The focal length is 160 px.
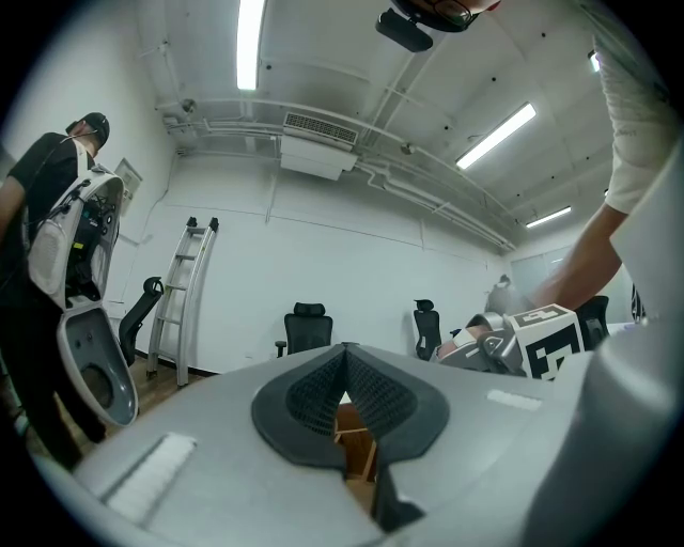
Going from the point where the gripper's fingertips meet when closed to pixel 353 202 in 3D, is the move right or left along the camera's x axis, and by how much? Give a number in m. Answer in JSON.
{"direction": "right", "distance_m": 0.058}

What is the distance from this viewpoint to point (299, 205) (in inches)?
28.94

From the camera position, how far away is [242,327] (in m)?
0.55

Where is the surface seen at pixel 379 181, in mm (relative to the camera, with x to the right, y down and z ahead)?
(200, -468, 754)

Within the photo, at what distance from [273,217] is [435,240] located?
102.2 cm

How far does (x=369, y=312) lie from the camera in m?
0.75

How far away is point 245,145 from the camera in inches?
25.15

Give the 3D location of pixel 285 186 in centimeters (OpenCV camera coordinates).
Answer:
(-27.7, -42.8, 72.8)

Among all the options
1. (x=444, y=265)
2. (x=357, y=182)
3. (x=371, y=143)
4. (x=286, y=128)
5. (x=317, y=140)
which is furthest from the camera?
(x=444, y=265)

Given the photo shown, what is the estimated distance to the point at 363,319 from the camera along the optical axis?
0.73 meters

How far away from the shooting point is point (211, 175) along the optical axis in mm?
601

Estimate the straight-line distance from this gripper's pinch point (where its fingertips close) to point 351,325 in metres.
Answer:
0.62

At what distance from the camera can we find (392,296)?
80.9 centimetres

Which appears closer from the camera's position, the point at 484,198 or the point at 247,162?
the point at 247,162

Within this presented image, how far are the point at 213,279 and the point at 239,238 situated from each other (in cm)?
20.2

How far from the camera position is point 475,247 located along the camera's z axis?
1.22m

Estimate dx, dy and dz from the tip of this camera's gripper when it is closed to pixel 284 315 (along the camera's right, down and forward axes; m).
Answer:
(-0.236, 0.126, 0.509)

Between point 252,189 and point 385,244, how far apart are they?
2.412ft

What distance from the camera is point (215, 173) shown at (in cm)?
61.0

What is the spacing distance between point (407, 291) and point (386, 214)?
46.5cm

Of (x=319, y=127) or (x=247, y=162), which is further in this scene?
(x=247, y=162)

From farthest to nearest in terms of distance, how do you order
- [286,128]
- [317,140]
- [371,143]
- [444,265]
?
[444,265] > [371,143] > [317,140] > [286,128]

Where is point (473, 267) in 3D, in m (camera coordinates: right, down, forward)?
(1.129, -0.034, 1.141)

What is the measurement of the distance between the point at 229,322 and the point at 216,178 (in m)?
0.68

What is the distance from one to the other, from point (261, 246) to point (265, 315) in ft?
0.96

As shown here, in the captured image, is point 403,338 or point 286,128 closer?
point 286,128

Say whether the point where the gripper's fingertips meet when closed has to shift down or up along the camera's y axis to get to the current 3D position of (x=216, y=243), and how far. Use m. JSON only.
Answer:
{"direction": "up", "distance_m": 0.174}
